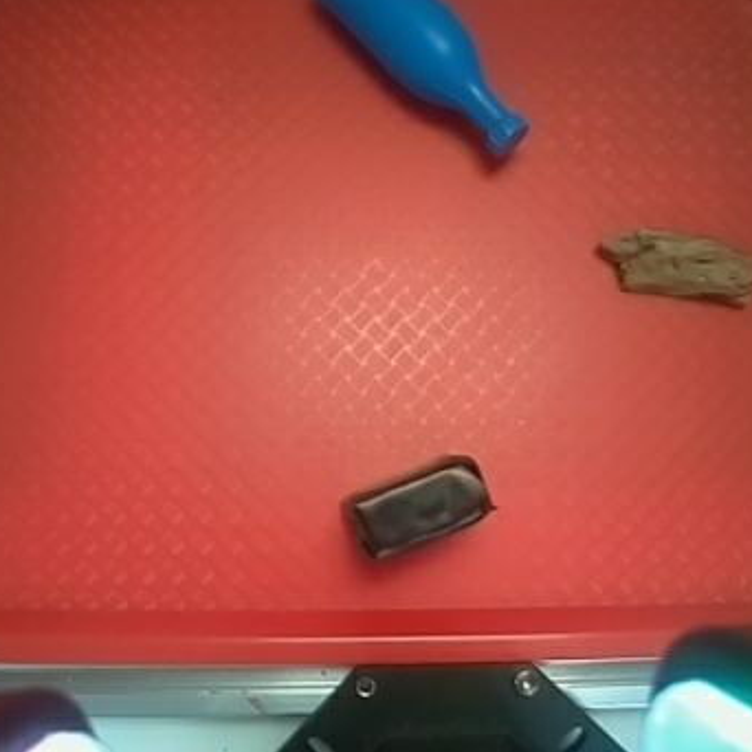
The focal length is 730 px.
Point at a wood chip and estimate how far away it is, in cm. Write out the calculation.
Pixel: (682, 269)
Opposite edges: (674, 298), (683, 233)
Apparent size = √((683 - 674)² + (298 - 233)²) = 66 px
True size ≈ 2.6 cm
Distance from the camera = focal length · true size / apparent size = 730 · 2.6 / 66 = 28.8 cm
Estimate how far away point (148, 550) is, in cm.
29.3
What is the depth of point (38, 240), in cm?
29.9
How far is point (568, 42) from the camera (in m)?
0.309
